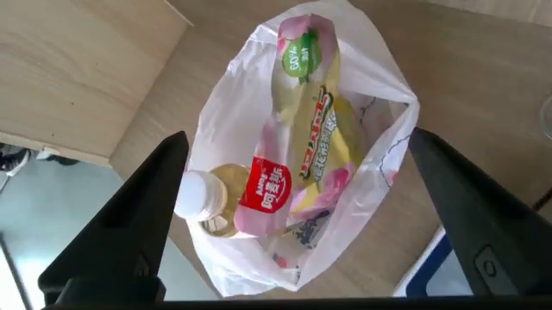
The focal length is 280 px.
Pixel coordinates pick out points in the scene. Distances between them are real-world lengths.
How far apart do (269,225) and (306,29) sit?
14.4cm

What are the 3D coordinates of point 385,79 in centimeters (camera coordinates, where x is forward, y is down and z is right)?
(25.1, -6.7, 10.0)

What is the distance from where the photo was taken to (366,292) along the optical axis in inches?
11.62

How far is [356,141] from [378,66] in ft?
0.282

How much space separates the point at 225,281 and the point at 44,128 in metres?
0.414

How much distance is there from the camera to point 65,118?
48.5 centimetres

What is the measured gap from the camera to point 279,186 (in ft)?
0.621

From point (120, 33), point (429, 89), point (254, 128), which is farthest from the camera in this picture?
point (120, 33)

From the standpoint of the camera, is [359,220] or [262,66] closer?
[359,220]

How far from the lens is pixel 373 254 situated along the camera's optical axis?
0.981 feet

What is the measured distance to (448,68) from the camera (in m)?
0.316

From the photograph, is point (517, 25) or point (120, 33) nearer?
point (517, 25)

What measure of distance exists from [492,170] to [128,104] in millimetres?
584

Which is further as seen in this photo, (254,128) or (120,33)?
(120,33)

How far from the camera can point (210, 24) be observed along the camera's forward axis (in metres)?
0.541

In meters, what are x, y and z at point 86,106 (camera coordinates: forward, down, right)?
(0.499, -0.085, -0.335)

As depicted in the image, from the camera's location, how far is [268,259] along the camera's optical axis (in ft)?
0.938

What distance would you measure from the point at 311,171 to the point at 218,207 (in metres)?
0.082

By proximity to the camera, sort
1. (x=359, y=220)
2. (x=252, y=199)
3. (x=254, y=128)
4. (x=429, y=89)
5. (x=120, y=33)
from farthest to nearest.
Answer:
(x=120, y=33) > (x=254, y=128) > (x=429, y=89) > (x=359, y=220) > (x=252, y=199)

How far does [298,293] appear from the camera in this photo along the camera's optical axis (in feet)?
1.072

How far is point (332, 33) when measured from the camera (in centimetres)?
22.0

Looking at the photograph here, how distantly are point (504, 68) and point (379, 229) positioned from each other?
0.704 feet

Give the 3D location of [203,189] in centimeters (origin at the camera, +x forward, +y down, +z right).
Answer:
(20.8, 2.7, -5.3)
